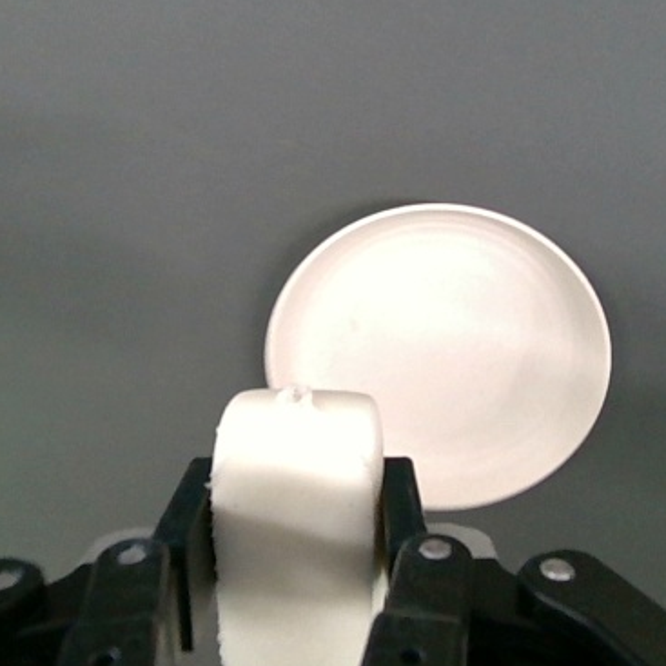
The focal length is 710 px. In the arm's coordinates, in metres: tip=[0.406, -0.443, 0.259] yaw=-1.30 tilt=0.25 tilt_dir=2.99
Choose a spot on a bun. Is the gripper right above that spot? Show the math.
Bun: pixel (298, 536)
Going straight down, the gripper lands at: (302, 527)
Offset right in the image ≈ 0.003 m
Offset up in the image ≈ 0.016 m
Image right, in the arm's axes = (cos(yaw), sin(yaw)) = (cos(-1.30), sin(-1.30)) = (0.267, -0.964)
Image up, in the arm's axes = (-sin(yaw), cos(yaw)) = (0.964, 0.267)
Move = offset right · image right + offset up · image up = 0.003 · (0.267, -0.964) + 0.016 · (0.964, 0.267) = (0.016, 0.001) m
New position = tip + move = (0.406, -0.443) + (0.016, 0.001) = (0.422, -0.442) m
Distance to move = √(0.016² + 0.001²) = 0.016 m
Lined up (within 0.02 m)? 0.016 < 0.02, so yes
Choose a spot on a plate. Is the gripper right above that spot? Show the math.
Plate: pixel (450, 345)
Going straight down, the gripper lands at: (302, 527)
Offset right in the image ≈ 0.046 m
Offset up in the image ≈ -0.070 m, ignoring height (the point only appears above the landing spot because of the viewpoint)
Image right, in the arm's axes = (cos(yaw), sin(yaw)) = (cos(-1.30), sin(-1.30)) = (0.267, -0.964)
Image up, in the arm's axes = (-sin(yaw), cos(yaw)) = (0.964, 0.267)
Move = offset right · image right + offset up · image up = 0.046 · (0.267, -0.964) + (-0.070) · (0.964, 0.267) = (-0.055, -0.063) m
New position = tip + move = (0.406, -0.443) + (-0.055, -0.063) = (0.351, -0.506) m
Distance to move = √((-0.055)² + (-0.063)²) = 0.084 m
Lined up (within 0.02 m)? 0.084 ≥ 0.02, so no
